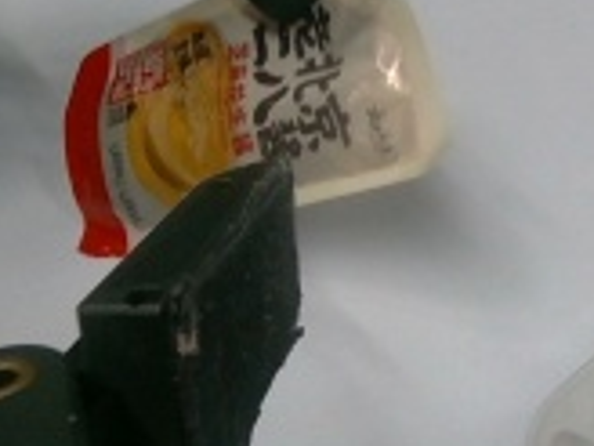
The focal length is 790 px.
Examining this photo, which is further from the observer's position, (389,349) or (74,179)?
(74,179)

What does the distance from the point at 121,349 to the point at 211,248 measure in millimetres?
12

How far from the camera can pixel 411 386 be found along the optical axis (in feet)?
0.912

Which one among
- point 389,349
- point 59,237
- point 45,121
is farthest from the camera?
point 45,121

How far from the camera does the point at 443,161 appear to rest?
14.39 inches

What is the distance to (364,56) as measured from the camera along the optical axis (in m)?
0.281

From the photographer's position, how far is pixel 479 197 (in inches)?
13.61

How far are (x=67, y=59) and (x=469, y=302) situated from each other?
262mm

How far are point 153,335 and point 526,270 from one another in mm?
264

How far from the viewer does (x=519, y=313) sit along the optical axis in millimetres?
296

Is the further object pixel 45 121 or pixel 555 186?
pixel 45 121

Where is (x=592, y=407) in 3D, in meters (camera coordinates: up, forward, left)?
(-0.052, 0.210, -0.081)

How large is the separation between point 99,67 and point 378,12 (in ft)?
0.449

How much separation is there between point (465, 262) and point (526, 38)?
0.190 metres

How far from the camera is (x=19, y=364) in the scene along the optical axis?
7.3 cm

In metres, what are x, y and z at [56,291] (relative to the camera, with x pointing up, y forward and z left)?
(-0.025, 0.326, 0.088)

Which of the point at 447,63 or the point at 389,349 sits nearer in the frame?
the point at 389,349

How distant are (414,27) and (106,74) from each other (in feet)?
0.465

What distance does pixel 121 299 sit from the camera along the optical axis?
7.1cm

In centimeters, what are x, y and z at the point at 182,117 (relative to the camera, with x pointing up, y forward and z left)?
(4.1, 32.2, 4.2)

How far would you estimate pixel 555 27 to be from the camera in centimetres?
45.2

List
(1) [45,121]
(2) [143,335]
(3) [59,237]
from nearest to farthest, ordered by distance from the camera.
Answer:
(2) [143,335] → (3) [59,237] → (1) [45,121]

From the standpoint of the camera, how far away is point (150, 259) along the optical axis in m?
0.077
